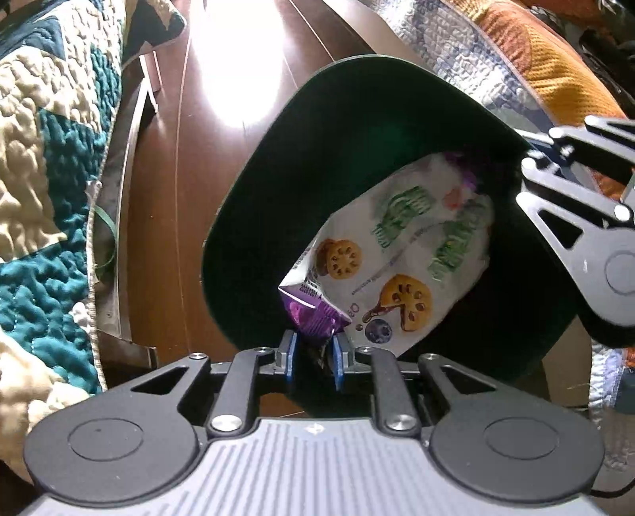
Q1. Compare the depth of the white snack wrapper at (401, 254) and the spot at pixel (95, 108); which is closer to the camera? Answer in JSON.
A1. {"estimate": "white snack wrapper at (401, 254)"}

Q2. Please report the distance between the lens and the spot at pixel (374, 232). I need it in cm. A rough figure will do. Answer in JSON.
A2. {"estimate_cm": 17}

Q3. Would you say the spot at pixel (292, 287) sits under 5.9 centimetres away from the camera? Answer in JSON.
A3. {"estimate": false}

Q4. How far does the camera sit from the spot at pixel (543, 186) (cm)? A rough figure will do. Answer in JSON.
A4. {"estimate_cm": 10}

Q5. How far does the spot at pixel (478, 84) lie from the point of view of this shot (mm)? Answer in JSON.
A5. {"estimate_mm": 268}

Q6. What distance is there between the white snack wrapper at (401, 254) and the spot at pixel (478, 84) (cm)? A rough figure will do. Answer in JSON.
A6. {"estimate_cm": 27}

